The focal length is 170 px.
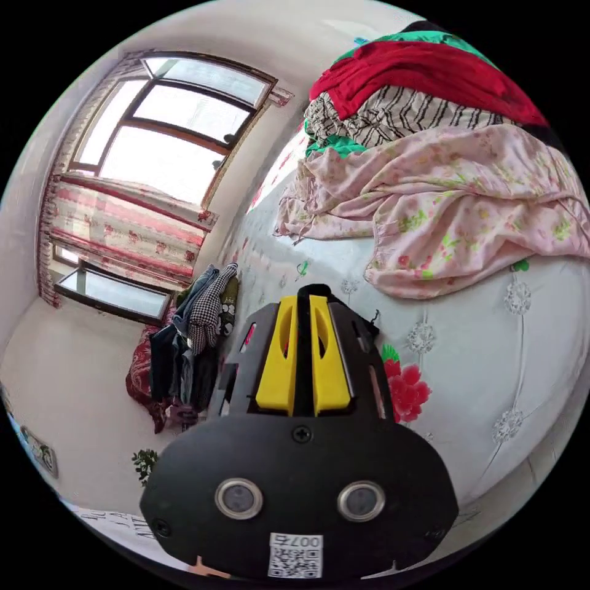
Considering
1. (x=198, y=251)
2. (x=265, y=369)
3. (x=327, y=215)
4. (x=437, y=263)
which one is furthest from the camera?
(x=198, y=251)

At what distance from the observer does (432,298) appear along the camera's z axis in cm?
15.9

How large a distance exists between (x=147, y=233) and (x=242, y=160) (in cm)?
111.3

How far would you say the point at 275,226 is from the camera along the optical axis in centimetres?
60.7

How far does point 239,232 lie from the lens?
1.247m

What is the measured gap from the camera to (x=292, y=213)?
1.550 ft

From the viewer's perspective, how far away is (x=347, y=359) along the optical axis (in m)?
0.073

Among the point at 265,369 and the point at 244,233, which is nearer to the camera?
the point at 265,369

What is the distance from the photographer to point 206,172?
136.0cm

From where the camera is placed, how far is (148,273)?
1.332 meters

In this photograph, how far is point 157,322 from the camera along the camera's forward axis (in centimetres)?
135.1

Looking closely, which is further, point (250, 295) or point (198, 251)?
point (198, 251)

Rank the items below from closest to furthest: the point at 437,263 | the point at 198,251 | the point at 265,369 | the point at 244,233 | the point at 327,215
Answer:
the point at 265,369
the point at 437,263
the point at 327,215
the point at 244,233
the point at 198,251

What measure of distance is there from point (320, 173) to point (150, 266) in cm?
181.0

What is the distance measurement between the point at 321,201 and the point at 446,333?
0.331 meters

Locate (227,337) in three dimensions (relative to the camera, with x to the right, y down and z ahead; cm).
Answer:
(-32.0, 17.2, 75.8)

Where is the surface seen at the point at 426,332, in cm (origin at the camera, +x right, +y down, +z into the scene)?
(14.5, 3.5, 15.7)

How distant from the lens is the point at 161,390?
661mm

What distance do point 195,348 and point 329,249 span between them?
2.376ft

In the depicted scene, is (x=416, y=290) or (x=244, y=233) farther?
(x=244, y=233)

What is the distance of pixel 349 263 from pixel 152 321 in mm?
1823

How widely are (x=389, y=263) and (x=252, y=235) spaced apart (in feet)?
2.759

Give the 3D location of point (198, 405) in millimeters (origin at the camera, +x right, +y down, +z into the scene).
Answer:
(-533, 569, 745)
